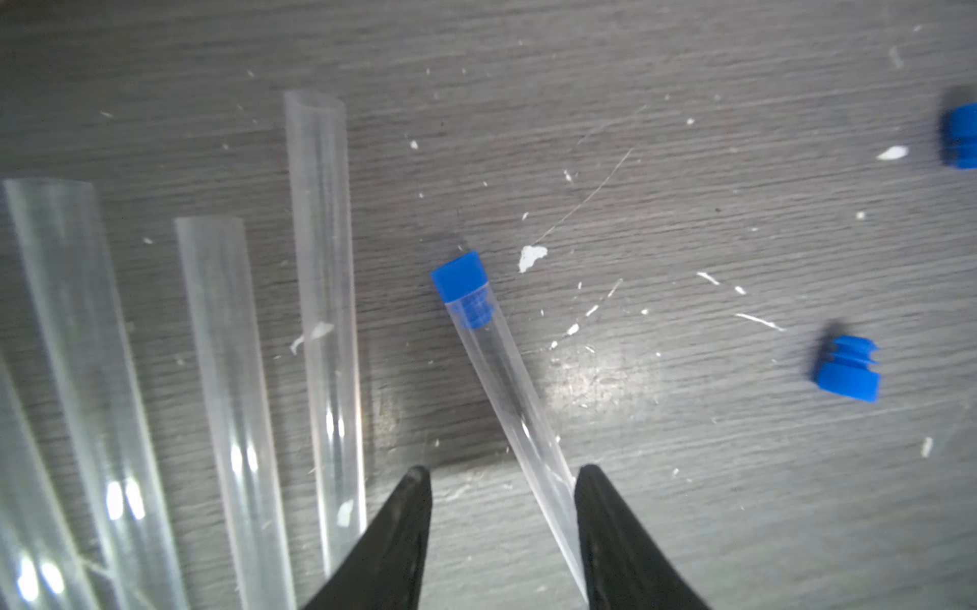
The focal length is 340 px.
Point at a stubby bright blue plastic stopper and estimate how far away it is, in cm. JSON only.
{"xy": [846, 377], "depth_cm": 12.4}
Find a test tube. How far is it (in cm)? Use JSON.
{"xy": [459, 278], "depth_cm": 10.3}
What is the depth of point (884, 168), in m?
0.125
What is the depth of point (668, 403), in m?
0.129
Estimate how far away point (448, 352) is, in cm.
11.7
